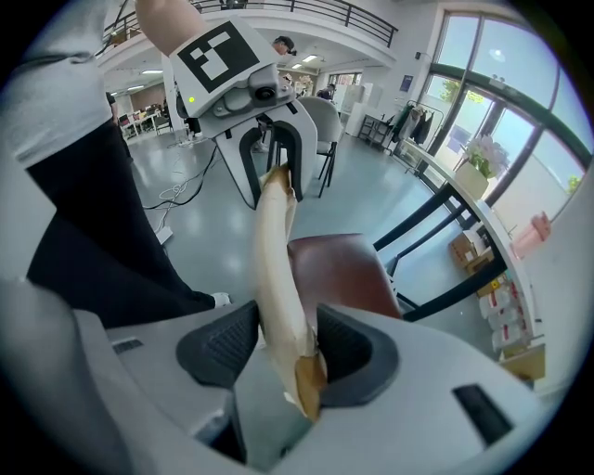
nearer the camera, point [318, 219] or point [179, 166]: Point [318, 219]
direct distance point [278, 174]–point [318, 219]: 1039 mm
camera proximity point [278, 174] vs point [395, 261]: Point [278, 174]
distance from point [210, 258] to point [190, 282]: 192 mm
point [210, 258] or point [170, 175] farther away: Point [170, 175]
